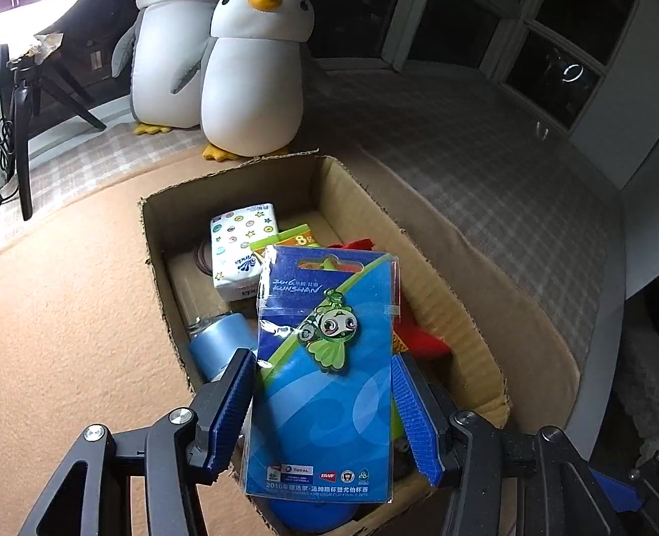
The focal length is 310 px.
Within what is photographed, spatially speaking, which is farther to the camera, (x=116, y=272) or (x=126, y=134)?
(x=126, y=134)

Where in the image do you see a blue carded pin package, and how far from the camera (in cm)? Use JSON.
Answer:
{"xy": [322, 374], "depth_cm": 11.3}

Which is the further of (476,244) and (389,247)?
(476,244)

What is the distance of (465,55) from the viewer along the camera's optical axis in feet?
3.163

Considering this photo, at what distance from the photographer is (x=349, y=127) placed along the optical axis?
1.513ft

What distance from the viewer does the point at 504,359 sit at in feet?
0.885

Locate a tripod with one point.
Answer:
(20,97)

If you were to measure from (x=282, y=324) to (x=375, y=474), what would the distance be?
70mm

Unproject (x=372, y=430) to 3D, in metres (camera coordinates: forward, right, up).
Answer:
(0.104, 0.016, -0.061)

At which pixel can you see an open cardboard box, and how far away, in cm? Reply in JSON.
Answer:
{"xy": [429, 290], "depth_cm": 23.4}

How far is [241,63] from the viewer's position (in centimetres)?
25.8

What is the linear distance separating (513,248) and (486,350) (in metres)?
0.248

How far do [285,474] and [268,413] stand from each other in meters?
0.025

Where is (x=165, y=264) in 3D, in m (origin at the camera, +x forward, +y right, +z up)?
(0.255, -0.149, 0.004)

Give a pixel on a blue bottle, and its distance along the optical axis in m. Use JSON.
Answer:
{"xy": [216, 344], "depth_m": 0.186}

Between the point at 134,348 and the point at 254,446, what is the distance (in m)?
0.167

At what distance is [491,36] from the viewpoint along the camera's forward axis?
3.117 feet

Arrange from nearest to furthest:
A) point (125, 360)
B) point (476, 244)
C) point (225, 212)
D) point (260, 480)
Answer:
point (260, 480) → point (125, 360) → point (225, 212) → point (476, 244)

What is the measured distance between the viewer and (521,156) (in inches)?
23.33

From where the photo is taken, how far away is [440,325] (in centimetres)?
22.9

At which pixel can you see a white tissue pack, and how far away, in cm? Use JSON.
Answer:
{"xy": [244, 248], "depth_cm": 23.1}

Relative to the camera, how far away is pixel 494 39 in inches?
38.12
